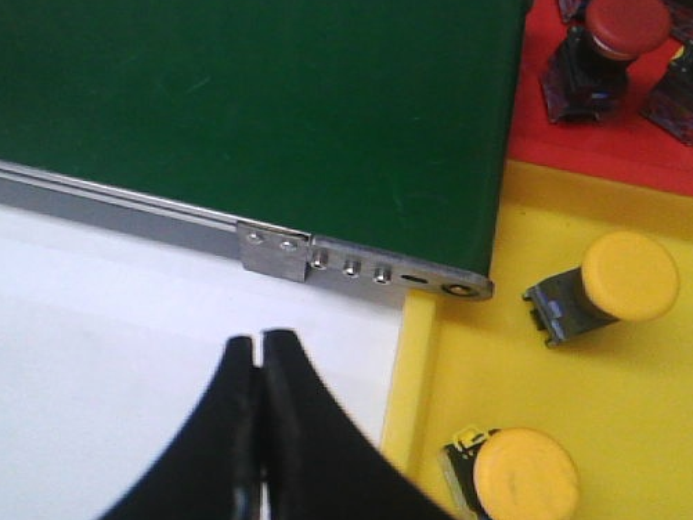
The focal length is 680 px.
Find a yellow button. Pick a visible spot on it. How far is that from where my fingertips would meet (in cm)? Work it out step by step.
Where the fingertips would meet: at (273, 388), depth ~ 11.7 cm
Yellow button: at (526, 479), depth ~ 25.3 cm
Forward = object depth - fingertip depth = 25.3 - 11.7 = 13.6 cm
Right of the fingertips ~ 9.7 cm
Down from the fingertips ~ 7.1 cm
Total distance = sqrt(forward**2 + right**2 + down**2) = sqrt(13.6**2 + 9.7**2 + 7.1**2) = 18.2 cm
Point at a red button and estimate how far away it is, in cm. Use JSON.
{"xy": [627, 17], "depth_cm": 32.3}
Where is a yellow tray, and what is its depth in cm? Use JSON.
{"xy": [614, 393], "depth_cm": 33.4}
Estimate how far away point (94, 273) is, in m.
0.367
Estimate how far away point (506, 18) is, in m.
0.334
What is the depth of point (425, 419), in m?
0.328
